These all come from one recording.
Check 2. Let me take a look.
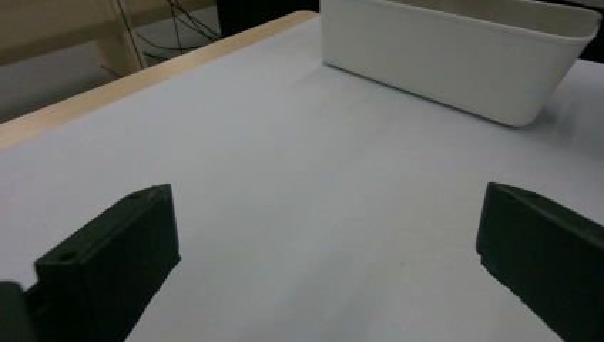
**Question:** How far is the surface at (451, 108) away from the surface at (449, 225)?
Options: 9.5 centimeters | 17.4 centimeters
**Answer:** 17.4 centimeters

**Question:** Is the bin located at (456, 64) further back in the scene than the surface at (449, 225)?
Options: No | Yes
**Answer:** Yes

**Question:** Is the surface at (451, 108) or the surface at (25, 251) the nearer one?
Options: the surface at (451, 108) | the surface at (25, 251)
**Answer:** the surface at (25, 251)

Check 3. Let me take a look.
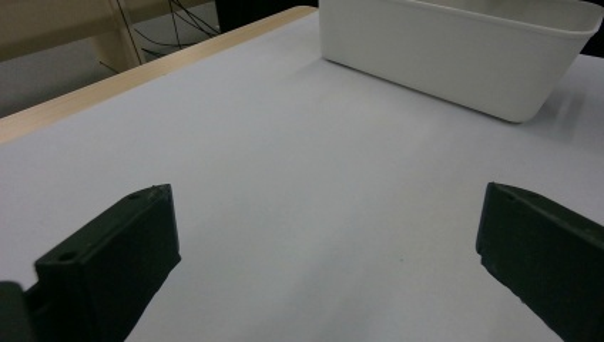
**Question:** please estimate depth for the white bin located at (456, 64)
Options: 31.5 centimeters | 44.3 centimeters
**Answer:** 31.5 centimeters

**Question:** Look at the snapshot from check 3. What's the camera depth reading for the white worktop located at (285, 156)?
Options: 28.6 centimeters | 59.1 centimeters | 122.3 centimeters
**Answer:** 28.6 centimeters

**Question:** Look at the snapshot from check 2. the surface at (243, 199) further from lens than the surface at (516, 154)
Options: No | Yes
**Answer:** No

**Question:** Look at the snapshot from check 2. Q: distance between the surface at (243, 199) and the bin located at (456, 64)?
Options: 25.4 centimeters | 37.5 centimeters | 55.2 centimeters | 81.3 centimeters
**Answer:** 25.4 centimeters

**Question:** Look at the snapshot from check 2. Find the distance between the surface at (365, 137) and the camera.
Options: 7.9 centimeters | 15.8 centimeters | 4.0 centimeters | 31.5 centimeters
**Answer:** 31.5 centimeters

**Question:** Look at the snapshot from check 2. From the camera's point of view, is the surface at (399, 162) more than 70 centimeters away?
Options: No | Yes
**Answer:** No

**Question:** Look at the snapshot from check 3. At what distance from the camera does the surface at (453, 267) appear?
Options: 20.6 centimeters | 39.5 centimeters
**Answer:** 20.6 centimeters

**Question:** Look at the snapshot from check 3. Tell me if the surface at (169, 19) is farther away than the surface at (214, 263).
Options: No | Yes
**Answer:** Yes

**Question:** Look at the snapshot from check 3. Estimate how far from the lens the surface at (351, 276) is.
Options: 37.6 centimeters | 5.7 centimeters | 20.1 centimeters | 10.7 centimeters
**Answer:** 20.1 centimeters

